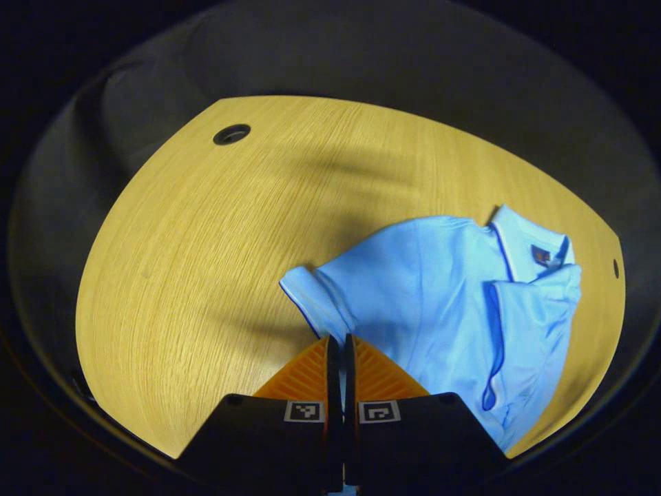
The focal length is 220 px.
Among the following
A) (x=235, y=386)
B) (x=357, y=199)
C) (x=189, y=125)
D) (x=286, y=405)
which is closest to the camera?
(x=286, y=405)

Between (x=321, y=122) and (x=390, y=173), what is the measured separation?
0.14 meters

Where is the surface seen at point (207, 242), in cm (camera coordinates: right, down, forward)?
(-11.9, -0.7, 18.9)

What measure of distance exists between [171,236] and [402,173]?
0.860ft

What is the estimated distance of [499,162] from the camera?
227mm

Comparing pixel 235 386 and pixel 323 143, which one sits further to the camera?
pixel 323 143

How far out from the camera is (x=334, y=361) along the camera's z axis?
0.346 ft

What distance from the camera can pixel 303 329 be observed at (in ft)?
0.50

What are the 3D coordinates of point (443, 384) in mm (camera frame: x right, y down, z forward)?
(86, 121, 123)

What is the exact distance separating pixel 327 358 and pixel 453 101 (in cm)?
35.6

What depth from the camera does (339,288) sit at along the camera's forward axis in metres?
0.16

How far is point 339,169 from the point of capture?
22.0cm

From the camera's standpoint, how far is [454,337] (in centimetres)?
13.9

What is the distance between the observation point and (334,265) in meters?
0.17

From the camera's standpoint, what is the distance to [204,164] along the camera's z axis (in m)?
0.24

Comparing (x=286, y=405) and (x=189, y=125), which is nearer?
(x=286, y=405)

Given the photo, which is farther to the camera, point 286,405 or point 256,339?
point 256,339

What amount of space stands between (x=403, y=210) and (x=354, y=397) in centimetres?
17.5

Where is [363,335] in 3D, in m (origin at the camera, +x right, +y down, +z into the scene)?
(0.023, 0.071, 0.143)

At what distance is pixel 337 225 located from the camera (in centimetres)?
19.1

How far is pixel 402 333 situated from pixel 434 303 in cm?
3.7

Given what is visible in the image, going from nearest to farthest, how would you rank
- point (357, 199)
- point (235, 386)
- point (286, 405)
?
point (286, 405), point (235, 386), point (357, 199)

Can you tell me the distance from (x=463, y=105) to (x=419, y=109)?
0.231ft
